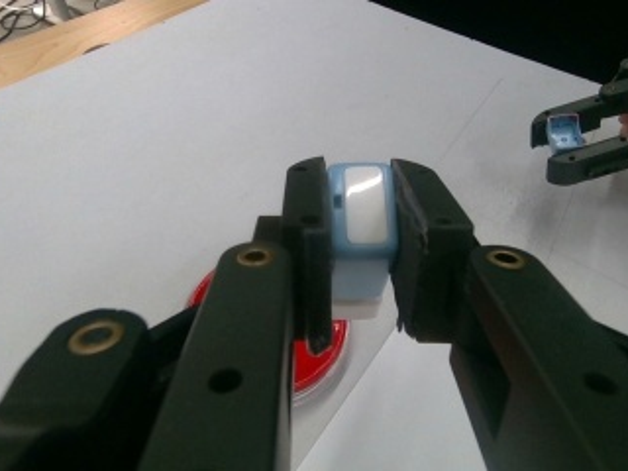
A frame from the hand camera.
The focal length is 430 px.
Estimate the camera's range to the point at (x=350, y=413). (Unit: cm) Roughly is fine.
19
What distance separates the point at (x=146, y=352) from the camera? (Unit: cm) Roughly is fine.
6
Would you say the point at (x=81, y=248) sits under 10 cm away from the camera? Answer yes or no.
No
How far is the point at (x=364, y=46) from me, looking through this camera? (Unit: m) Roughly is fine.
0.41
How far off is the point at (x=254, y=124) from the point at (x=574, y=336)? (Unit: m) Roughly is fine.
0.29
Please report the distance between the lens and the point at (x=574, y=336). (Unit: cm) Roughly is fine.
6
